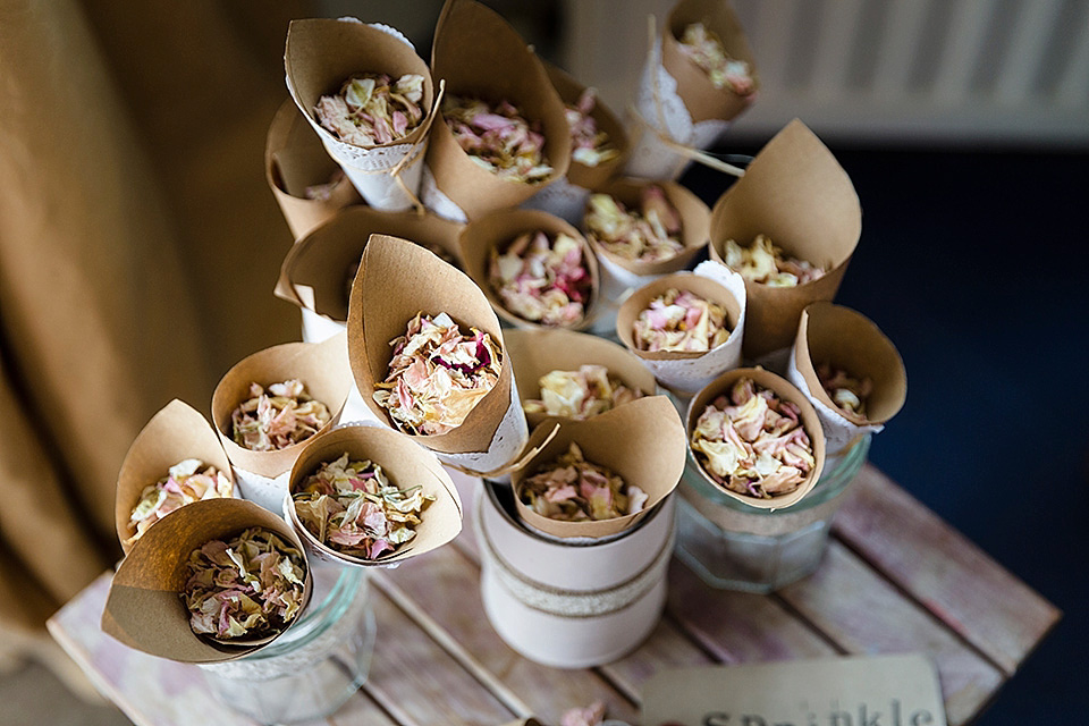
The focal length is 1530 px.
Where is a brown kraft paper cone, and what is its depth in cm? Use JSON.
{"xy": [793, 226], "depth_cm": 68.0}
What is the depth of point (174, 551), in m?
0.592
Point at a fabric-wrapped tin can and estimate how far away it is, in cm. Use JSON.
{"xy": [571, 585], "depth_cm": 66.1}
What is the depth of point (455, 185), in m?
0.667
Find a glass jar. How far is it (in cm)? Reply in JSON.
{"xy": [758, 531], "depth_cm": 69.0}
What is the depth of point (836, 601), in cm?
73.1
